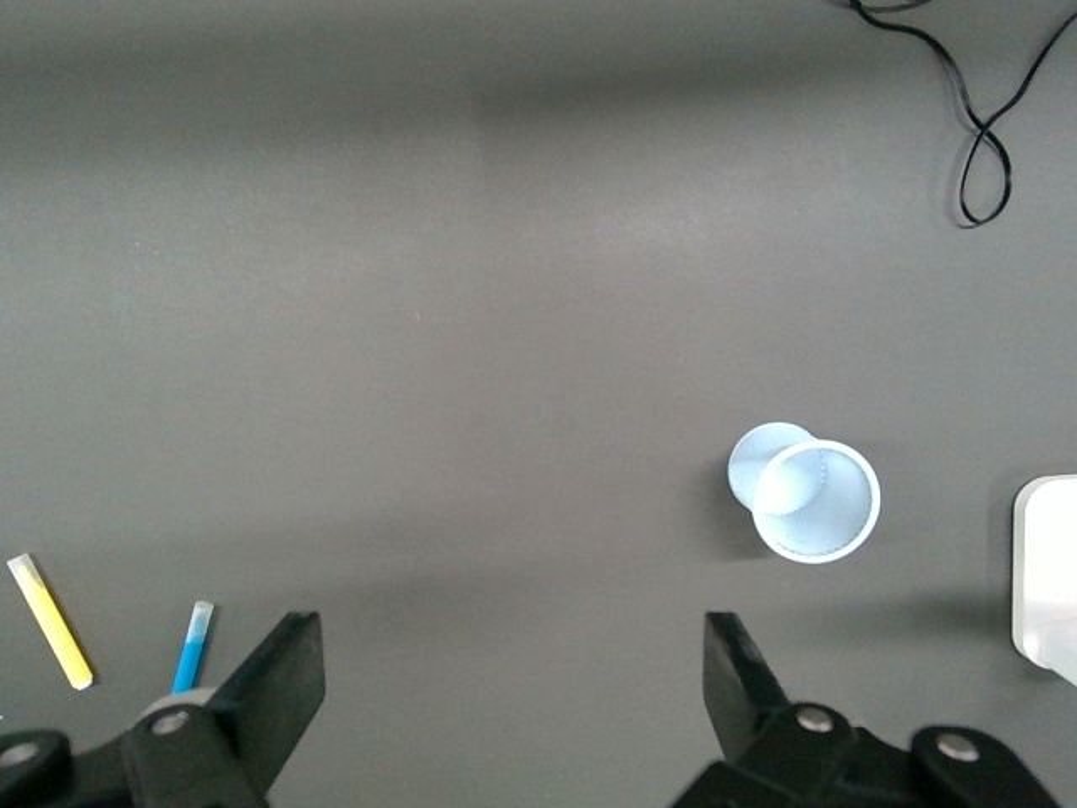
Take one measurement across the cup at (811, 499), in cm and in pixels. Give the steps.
Physical size: about 11.9 cm
Opposite edges: (729, 467), (875, 525)
Size in pixels = sqrt((875 - 729)^2 + (525 - 467)^2) = 157 px
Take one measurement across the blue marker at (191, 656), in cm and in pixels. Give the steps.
Physical size: about 8.8 cm
Opposite edges: (181, 693), (206, 602)
Size in pixels = sqrt((206 - 181)^2 + (693 - 602)^2) = 94 px
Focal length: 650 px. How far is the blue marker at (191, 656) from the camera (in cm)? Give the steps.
Depth = focal length * physical size / size in pixels = 650 * 8.8 / 94 = 60.9 cm
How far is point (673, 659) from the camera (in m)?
0.58
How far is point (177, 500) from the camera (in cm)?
56.6
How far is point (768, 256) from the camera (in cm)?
53.1
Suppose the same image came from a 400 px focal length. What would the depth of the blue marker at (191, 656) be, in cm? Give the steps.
Depth = focal length * physical size / size in pixels = 400 * 8.8 / 94 = 37.4 cm
